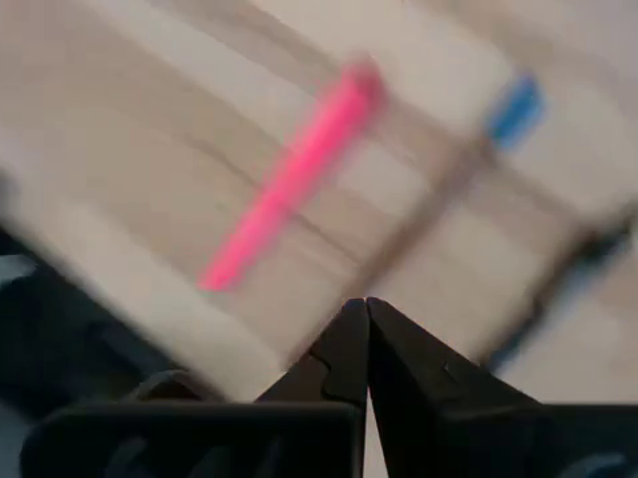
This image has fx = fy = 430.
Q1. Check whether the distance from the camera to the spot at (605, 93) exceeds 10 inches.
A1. no

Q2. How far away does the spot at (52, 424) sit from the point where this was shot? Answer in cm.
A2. 3.5 centimetres, roughly.

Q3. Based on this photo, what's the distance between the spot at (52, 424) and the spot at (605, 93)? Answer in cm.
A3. My estimate is 19.8 centimetres.

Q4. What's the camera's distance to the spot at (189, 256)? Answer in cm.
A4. 23.0 centimetres.

